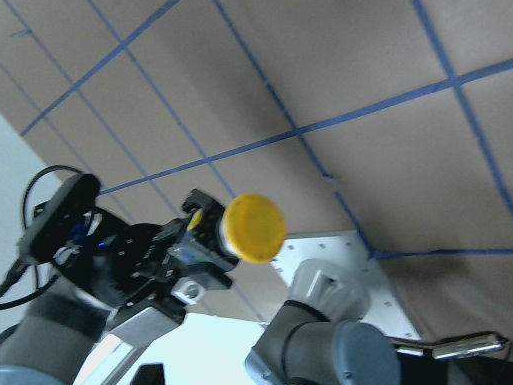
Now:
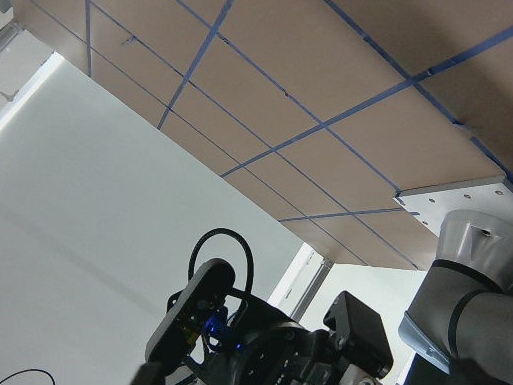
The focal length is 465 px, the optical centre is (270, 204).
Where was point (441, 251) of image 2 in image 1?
[292, 293]
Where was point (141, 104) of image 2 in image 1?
[10, 105]
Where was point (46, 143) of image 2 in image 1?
out of view
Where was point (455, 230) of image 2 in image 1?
[307, 276]
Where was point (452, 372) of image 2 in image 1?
on the gripper
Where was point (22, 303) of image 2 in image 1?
out of view
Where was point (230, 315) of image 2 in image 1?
moved
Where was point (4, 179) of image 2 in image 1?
out of view
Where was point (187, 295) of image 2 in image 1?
moved
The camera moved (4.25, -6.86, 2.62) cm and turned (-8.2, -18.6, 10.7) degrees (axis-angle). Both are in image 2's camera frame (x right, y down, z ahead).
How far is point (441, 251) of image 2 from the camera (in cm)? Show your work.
Match in image 1: (292, 293)
Lens distortion: small
Without the rotation = (292, 293) rotated by (8.2, 18.6, -10.7) degrees = (460, 209)
Shift in y = 209 − 251 = -42 px
Pixels from centre = 209 − 204 = 5 px
Depth = (focal length × move down − pixels from centre × move ahead) ÷ shift = (465 × (-6.86) − 5 × 2.62) ÷ (-42) = (-3189.9 − 13.1) ÷ (-42) = -3203 ÷ (-42) = 76.3 cm
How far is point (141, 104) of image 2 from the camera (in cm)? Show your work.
Match in image 1: (10, 105)
Lens distortion: small
Without the rotation = (10, 105) rotated by (8.2, 18.6, -10.7) degrees = (159, 82)
Shift in y = 82 − 104 = -22 px
Pixels from centre = 82 − 204 = -122 px
Depth = (focal length × move down − pixels from centre × move ahead) ÷ shift = (465 × (-6.86) − (-122) × 2.62) ÷ (-22) = (-3189.9 − (-319.64)) ÷ (-22) = -2870.26 ÷ (-22) = 130.5 cm
